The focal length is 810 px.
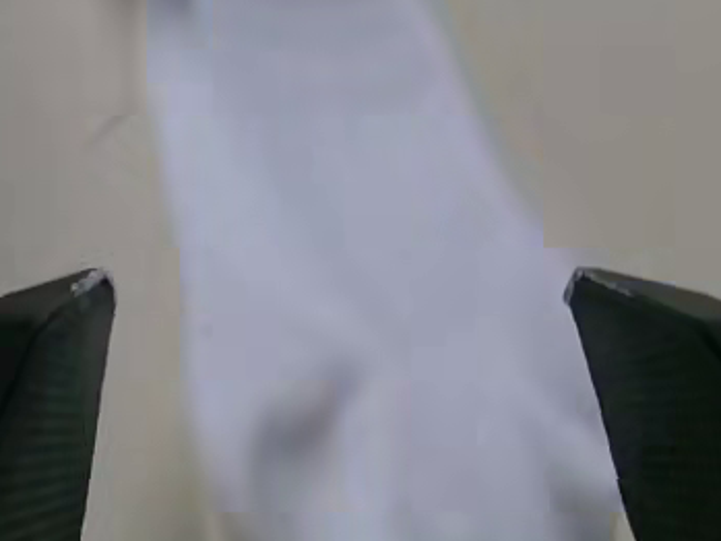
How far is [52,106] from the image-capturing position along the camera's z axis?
184 mm

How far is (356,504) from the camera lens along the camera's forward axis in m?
0.140

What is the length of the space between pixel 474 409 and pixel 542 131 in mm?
77

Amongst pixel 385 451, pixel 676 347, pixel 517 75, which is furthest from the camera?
pixel 517 75

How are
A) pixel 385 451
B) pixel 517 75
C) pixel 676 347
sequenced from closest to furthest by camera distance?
1. pixel 676 347
2. pixel 385 451
3. pixel 517 75

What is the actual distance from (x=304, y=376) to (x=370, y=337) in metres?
0.015

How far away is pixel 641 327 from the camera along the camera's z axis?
89 millimetres

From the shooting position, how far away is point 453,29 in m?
0.213

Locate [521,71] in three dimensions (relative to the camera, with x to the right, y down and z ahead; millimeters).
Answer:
(41, -51, 207)

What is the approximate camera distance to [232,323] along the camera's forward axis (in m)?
0.158

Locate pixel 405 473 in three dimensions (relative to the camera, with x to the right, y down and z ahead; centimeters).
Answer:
(0.7, 3.5, 14.3)

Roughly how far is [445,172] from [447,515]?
0.077 meters

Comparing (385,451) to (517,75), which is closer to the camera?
(385,451)

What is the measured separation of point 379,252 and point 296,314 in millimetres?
23

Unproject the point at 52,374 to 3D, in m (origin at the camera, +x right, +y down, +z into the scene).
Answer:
(-0.029, 0.010, 0.075)

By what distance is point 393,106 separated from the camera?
7.69 inches

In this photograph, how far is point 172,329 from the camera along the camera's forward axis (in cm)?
15.6

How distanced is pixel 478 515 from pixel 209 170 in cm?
9.2

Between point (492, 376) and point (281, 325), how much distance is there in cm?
4.1

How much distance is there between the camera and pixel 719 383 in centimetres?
7.4

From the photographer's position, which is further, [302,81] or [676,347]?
[302,81]

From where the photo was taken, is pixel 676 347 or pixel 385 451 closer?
pixel 676 347

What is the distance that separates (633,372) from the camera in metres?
0.091
